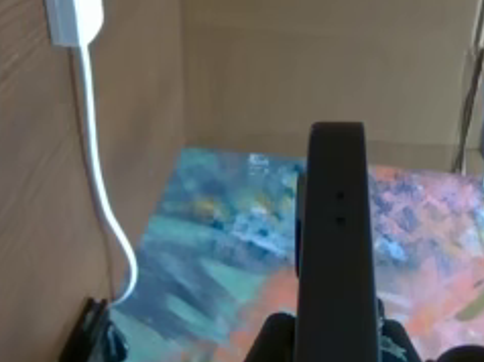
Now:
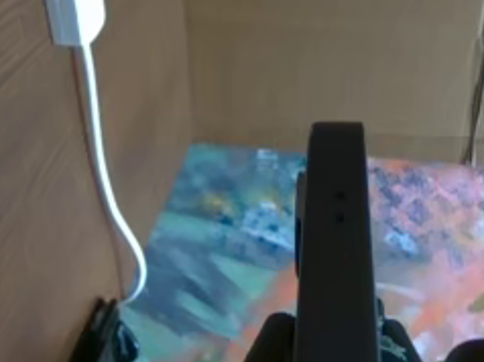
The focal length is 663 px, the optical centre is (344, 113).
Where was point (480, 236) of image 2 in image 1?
[469, 245]
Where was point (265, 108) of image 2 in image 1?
[258, 113]
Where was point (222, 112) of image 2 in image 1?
[215, 116]
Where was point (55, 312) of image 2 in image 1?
[47, 310]
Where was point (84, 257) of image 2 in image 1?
[76, 256]
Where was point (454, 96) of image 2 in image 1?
[446, 105]
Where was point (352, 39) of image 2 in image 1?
[346, 47]
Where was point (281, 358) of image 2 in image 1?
on the gripper
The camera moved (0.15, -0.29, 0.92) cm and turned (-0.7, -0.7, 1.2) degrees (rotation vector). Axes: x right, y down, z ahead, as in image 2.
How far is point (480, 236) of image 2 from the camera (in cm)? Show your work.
In image 1: (469, 245)
Lens distortion: small
Corrected for the turn = (469, 245) rotated by (0.7, 0.7, -1.2) degrees = (480, 234)
Parallax in y = 234 - 236 = -2 px, too small to triangulate
Estimated depth ≈ 114.3 cm
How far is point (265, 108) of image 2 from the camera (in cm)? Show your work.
In image 1: (258, 113)
Lens distortion: small
Corrected for the turn = (258, 113) rotated by (0.7, 0.7, -1.2) degrees = (266, 107)
Parallax in x = 266 - 265 = 1 px, too small to triangulate
Estimated depth ≈ 102.3 cm
